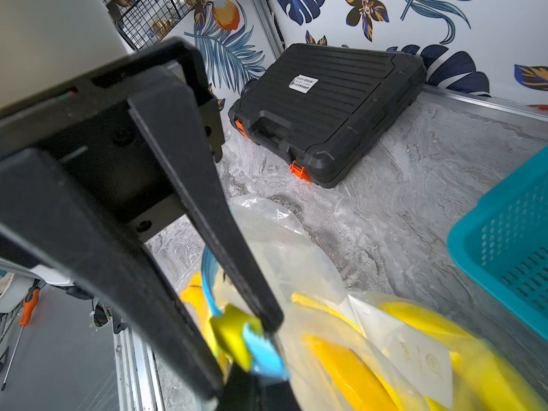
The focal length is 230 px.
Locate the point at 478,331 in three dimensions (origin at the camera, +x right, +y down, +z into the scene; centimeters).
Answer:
(23.7, 13.7, 28.7)

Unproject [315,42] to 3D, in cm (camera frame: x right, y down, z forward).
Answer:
(11.7, -43.5, 66.0)

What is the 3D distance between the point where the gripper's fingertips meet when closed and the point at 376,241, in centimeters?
33.0

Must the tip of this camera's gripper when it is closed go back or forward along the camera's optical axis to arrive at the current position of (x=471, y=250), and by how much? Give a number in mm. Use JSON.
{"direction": "forward", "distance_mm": 157}

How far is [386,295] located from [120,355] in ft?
1.733

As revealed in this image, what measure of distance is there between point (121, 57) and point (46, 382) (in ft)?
2.588

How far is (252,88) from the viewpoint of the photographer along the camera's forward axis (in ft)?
1.998

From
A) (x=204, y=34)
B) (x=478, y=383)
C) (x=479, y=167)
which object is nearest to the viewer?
(x=478, y=383)

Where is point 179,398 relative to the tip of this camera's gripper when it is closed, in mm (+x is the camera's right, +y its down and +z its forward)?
(-154, 255, 286)

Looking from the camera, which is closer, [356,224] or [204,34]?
[356,224]

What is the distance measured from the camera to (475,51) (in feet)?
1.308

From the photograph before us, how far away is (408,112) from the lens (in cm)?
47.3

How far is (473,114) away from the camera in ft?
1.369

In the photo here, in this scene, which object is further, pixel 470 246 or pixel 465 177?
pixel 465 177

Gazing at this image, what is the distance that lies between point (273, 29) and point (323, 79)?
1.244ft

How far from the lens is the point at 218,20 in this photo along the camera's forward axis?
646mm

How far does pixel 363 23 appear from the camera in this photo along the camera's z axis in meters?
0.510

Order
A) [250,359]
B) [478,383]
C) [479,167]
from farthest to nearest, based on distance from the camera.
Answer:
[479,167] > [478,383] > [250,359]

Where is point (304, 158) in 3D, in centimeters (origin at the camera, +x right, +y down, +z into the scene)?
(5.5, -8.1, 42.6)

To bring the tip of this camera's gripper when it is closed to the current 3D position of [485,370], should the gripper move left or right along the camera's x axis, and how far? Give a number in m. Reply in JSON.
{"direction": "right", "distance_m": 0.203}

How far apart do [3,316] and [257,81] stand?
1.112 metres

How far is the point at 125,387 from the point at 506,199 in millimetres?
642

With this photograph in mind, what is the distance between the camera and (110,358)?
475mm

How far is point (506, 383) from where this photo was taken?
22.3 cm

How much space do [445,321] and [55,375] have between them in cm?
79.2

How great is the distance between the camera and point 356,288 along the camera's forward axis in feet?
1.177

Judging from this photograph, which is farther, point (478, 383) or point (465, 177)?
point (465, 177)
